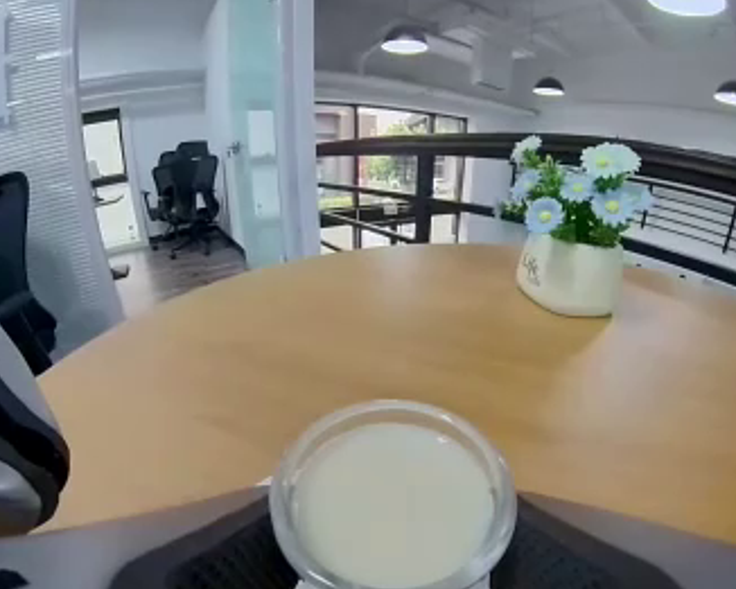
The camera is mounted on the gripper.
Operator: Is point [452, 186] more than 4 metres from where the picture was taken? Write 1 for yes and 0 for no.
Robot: 1
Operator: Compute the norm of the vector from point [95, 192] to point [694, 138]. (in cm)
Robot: It's about 849.2 centimetres.
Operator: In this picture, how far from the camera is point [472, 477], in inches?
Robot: Roughly 2.8 inches from the viewpoint.
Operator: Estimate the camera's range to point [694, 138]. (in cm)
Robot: It's about 380.4 centimetres away.
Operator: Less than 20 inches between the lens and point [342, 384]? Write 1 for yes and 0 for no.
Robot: 1
